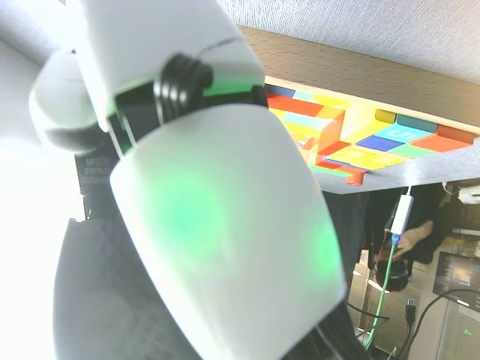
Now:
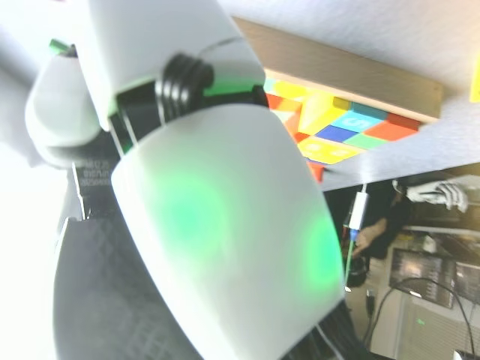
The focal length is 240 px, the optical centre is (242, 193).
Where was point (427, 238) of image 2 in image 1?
[479, 242]
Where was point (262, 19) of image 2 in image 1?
[303, 34]
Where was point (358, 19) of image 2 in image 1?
[407, 31]
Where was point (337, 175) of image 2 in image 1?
[380, 177]
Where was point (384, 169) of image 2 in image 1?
[432, 173]
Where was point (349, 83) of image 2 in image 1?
[396, 96]
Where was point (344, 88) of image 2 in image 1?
[390, 102]
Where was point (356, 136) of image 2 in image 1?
[402, 146]
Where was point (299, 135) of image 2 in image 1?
[339, 143]
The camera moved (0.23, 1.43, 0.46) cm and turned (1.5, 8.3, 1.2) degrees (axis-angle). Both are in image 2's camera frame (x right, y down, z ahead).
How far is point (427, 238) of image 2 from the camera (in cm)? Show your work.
In image 1: (479, 242)
Lens distortion: too large to triangulate
Estimated depth ≈ 184.0 cm
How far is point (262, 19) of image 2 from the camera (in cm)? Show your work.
In image 1: (303, 34)
Lens distortion: too large to triangulate
Estimated depth ≈ 14.8 cm
